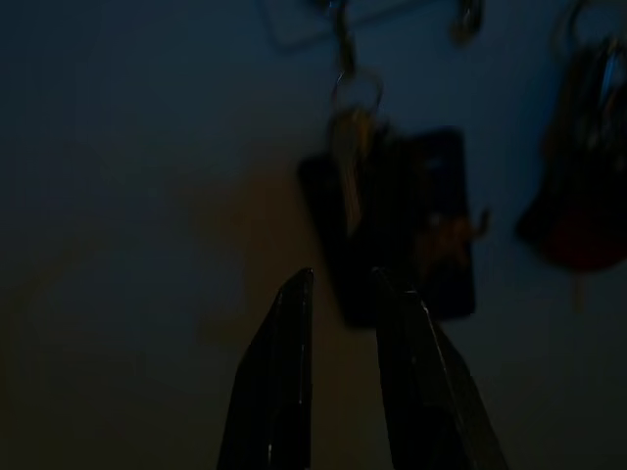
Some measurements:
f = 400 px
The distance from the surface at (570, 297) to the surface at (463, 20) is 13cm.
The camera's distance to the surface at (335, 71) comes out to 14cm.
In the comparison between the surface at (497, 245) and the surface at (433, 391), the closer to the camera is the surface at (433, 391).
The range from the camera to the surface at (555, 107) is 15cm.
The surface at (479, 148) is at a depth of 16cm.
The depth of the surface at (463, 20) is 14cm.
